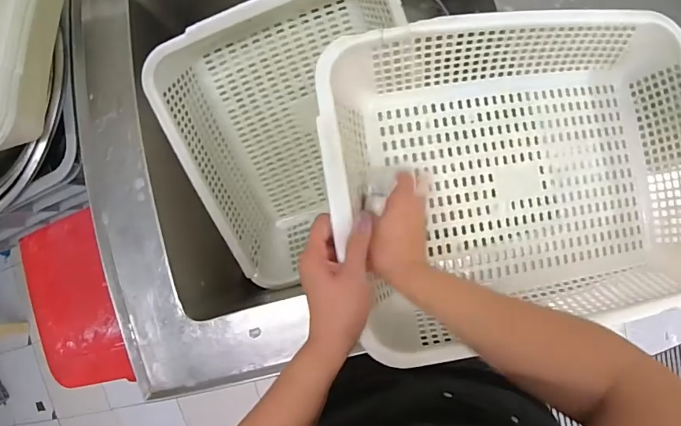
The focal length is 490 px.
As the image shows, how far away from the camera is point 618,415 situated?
28.0 cm

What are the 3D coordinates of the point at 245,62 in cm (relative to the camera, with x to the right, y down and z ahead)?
(-15.2, -23.1, 71.6)

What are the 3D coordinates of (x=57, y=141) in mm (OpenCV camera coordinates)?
(-433, -111, 637)

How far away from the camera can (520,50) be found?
52.3cm

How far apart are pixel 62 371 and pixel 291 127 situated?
31.07 inches

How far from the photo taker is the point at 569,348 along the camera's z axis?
0.337 m

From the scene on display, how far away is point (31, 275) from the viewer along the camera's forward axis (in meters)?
0.976

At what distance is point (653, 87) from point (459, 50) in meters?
0.255

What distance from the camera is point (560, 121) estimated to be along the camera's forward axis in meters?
0.580

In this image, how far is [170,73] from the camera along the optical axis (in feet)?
2.065

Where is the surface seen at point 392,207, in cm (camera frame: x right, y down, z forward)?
(5.4, -0.6, 50.2)

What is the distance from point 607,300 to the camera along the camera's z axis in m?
0.472

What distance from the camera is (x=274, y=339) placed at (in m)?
0.602

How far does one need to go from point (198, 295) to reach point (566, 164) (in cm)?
53.4

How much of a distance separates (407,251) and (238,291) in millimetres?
427

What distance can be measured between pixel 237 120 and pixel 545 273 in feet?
1.717

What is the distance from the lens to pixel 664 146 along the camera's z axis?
502mm
